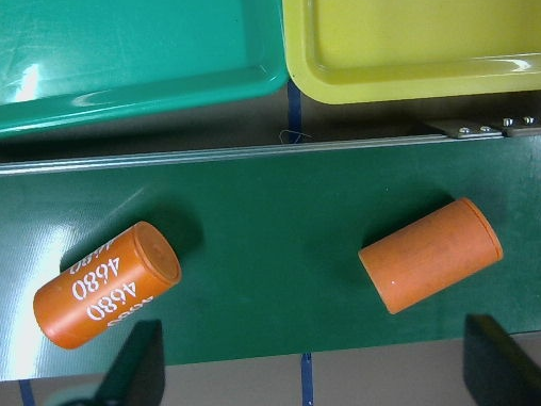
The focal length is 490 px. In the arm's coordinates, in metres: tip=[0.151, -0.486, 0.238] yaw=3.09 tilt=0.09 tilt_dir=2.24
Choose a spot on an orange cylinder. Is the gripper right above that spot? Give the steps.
Orange cylinder: pixel (128, 272)
Spot straight below the gripper: (276, 196)
Offset right in the image ≈ -0.091 m
Offset up in the image ≈ -0.035 m
Image right, in the arm's axes = (cos(yaw), sin(yaw)) = (cos(3.09), sin(3.09)) = (-0.999, 0.052)
Image up, in the arm's axes = (-sin(yaw), cos(yaw)) = (-0.052, -0.999)
Move = offset right × image right + offset up × image up = -0.091 × (-0.999, 0.052) + (-0.035) × (-0.052, -0.999) = (0.093, 0.030) m
Target = tip + move = (0.151, -0.486) + (0.093, 0.030) = (0.244, -0.456) m
Length of the move = √(0.093² + 0.030²) = 0.098 m
Lined up (within 0.02 m)? 0.098 ≥ 0.02, so no
